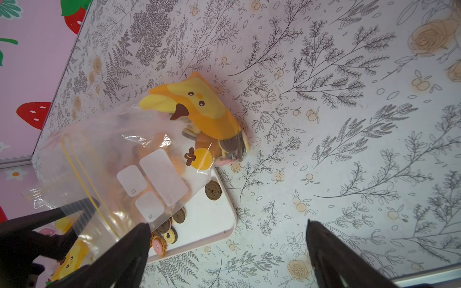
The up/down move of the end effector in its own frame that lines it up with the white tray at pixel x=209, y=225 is 17.2 cm down.
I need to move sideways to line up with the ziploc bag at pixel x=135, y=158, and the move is 9.9 cm left.
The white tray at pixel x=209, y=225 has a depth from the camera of 29.4 cm.
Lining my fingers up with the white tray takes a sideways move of 3.6 cm left.
